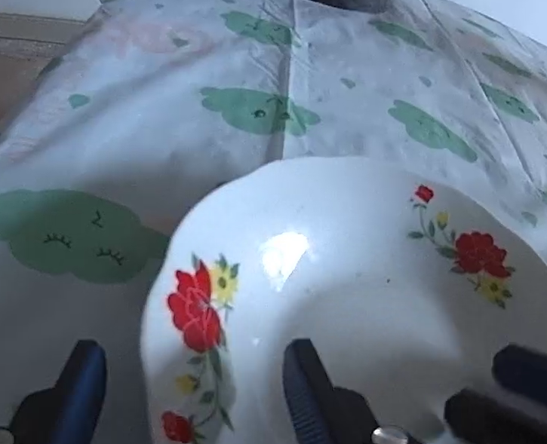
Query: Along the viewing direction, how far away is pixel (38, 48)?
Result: 1.729 meters
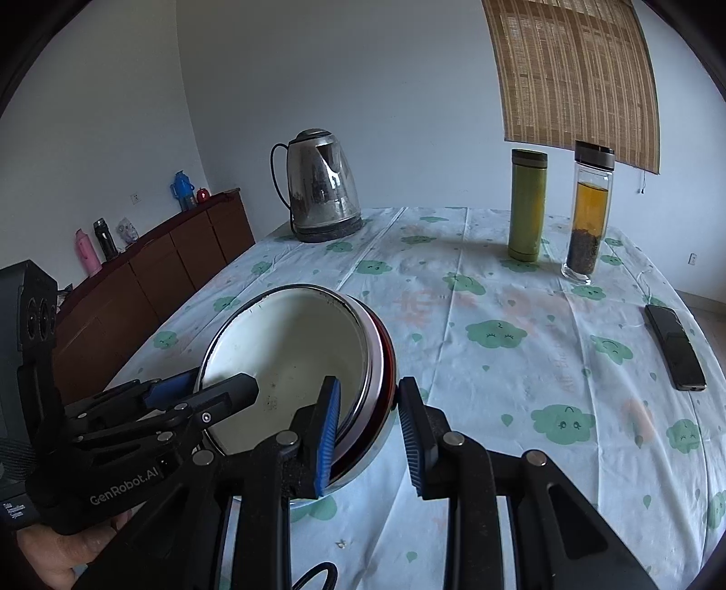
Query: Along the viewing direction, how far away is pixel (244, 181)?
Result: 2.102 meters
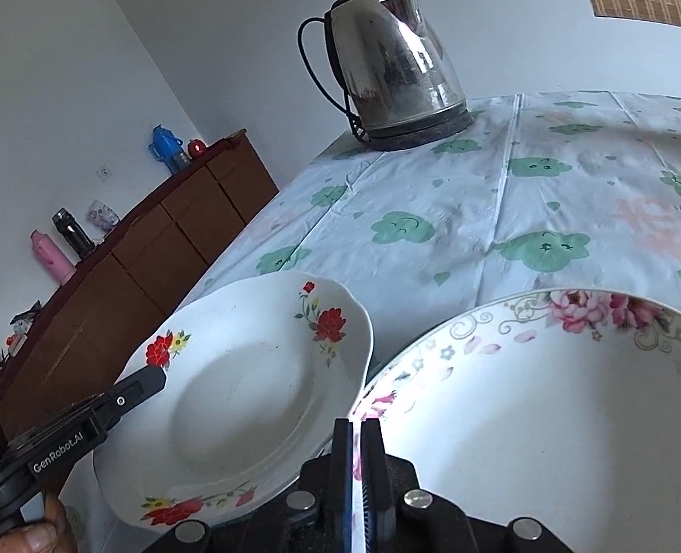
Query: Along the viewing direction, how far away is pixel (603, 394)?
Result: 0.110 meters
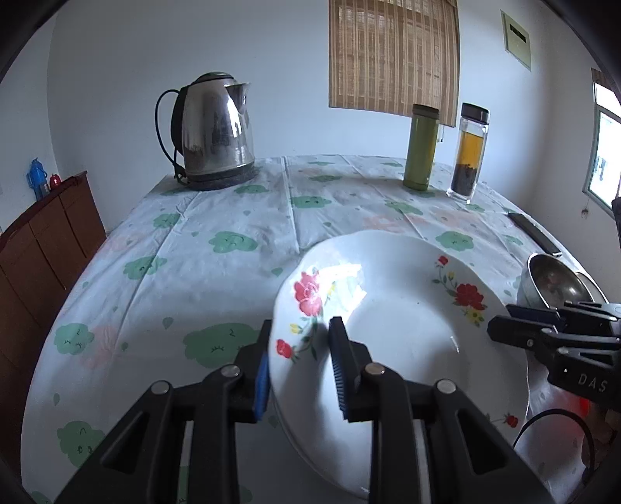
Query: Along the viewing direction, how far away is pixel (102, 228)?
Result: 1.686 meters
